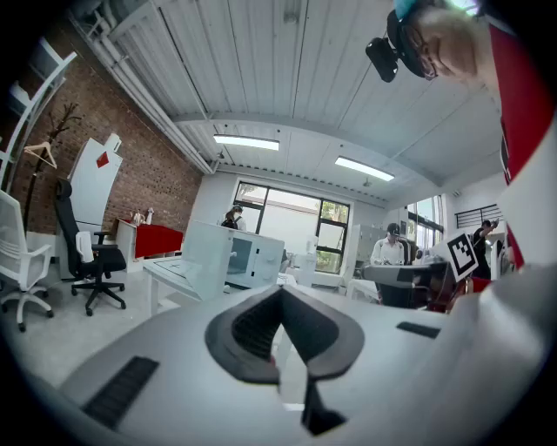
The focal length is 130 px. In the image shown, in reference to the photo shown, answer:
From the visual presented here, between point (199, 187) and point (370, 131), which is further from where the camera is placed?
point (199, 187)

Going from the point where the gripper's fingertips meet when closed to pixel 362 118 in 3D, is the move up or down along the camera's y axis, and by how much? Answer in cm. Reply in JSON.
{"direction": "up", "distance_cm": 154.2}

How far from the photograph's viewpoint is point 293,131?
5.862ft

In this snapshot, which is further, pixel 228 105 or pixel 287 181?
pixel 287 181

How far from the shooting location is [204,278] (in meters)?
0.356

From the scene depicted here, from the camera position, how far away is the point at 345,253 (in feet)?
11.969

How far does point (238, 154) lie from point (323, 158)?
2.045m

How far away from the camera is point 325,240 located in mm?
3791

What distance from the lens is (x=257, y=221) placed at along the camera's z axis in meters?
3.707

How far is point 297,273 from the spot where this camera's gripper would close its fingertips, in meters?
3.188

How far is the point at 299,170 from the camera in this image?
3.246m

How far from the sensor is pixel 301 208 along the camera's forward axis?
3.840 m

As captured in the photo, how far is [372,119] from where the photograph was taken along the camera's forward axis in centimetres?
135.8

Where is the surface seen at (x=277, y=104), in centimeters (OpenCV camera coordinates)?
(-3.8, -172.0, 152.9)

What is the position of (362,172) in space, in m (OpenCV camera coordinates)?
(1.932, -1.157, 2.675)

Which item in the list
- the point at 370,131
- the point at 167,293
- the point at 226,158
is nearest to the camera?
the point at 167,293

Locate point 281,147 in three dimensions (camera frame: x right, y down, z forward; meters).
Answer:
(0.036, -1.548, 2.507)

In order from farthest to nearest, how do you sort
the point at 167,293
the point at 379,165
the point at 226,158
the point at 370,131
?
the point at 226,158
the point at 379,165
the point at 370,131
the point at 167,293

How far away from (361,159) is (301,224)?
88.96 inches

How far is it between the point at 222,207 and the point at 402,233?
5.922 m

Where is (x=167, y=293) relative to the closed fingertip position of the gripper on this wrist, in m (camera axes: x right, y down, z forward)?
(-0.413, 0.206, 0.243)

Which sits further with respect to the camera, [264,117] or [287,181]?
[287,181]

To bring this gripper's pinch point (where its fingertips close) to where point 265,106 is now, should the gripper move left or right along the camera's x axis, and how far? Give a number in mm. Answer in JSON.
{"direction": "left", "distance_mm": 231}

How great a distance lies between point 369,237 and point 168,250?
15.482ft

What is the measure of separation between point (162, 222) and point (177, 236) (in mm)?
520

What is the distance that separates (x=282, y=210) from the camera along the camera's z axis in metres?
3.806

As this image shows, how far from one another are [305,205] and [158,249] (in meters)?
3.705
